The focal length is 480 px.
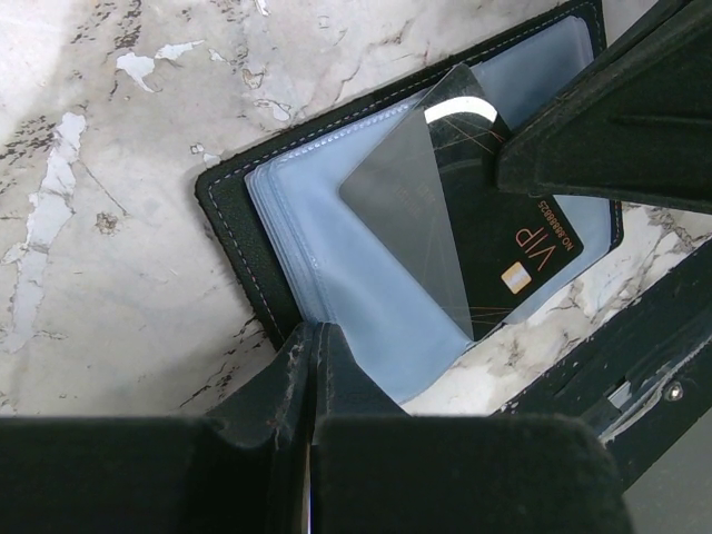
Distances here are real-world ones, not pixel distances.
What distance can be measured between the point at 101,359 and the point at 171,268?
0.031 metres

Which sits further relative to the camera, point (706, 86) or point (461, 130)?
point (461, 130)

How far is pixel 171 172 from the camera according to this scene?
0.123 m

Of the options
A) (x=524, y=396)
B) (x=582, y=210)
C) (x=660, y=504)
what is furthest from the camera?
(x=660, y=504)

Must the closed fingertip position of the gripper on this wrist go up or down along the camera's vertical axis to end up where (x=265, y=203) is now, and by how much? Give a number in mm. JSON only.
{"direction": "up", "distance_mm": 38}

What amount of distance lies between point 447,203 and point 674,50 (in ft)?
0.230

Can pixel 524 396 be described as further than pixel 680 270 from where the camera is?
No

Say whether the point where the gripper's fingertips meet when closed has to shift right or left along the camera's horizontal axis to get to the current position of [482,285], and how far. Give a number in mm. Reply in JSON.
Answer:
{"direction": "right", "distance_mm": 57}

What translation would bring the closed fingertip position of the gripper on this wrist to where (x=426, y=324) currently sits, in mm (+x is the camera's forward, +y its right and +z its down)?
(20, 36, -1)

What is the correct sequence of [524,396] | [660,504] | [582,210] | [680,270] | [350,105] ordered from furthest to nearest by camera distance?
[660,504] → [680,270] → [524,396] → [582,210] → [350,105]

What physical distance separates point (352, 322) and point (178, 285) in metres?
0.054

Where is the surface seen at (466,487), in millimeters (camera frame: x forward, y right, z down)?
(31, 7, 14)

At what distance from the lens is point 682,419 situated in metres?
0.295

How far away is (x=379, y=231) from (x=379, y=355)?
4.2cm

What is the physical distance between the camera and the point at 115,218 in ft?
0.391

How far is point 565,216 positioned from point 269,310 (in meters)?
0.118

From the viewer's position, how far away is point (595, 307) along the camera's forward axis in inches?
8.95

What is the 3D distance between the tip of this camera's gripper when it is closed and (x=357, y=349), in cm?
1.6

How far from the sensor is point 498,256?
17.5 cm

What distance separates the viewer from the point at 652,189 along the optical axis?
140mm

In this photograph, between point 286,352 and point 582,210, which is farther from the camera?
point 582,210

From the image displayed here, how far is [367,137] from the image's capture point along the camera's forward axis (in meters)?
0.141

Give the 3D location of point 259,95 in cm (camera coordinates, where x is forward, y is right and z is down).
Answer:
(12.8, -2.6, -4.6)

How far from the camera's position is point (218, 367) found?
0.143m

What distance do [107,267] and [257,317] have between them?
0.145 feet

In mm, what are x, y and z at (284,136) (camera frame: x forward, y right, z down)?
(133, -20, -36)

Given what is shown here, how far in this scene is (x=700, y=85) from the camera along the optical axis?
0.405ft
